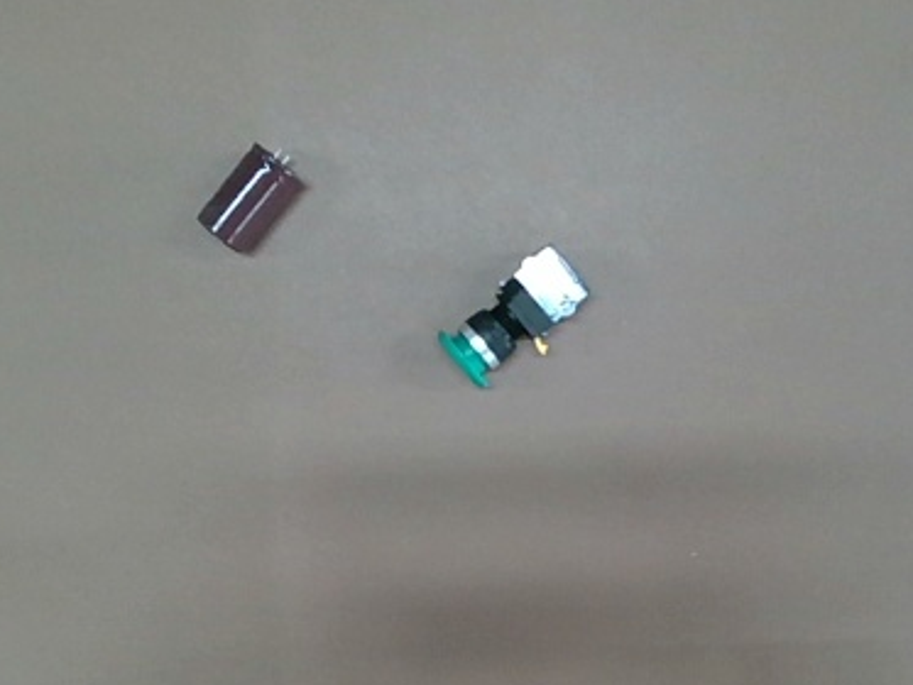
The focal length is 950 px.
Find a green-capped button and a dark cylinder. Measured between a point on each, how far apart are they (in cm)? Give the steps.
Green-capped button: at (505, 319), depth ≈ 49.7 cm
Dark cylinder: at (255, 201), depth ≈ 49.2 cm
Offset in the image plane ≈ 14.3 cm
Depth offset = 49.7 − 49.2 = 0.5 cm
Total distance = √(offset in the image plane² + depth offset²) = √(14.3² + 0.5²) = 14.3 cm
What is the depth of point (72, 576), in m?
0.552
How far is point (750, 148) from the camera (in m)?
0.501
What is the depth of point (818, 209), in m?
0.505
